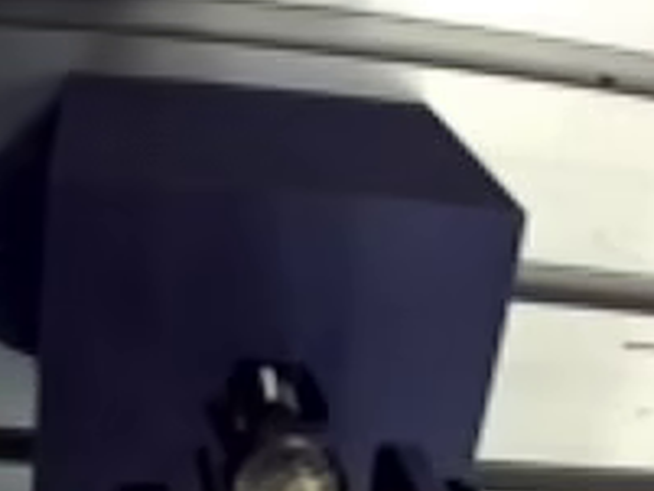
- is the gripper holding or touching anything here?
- can't tell for sure
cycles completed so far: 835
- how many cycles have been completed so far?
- 835 cycles have been completed so far.
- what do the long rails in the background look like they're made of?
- they look like metal, but the blur makes it hard to be sure.
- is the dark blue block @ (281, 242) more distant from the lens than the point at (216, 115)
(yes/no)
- No
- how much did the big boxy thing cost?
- can't tell from a photo
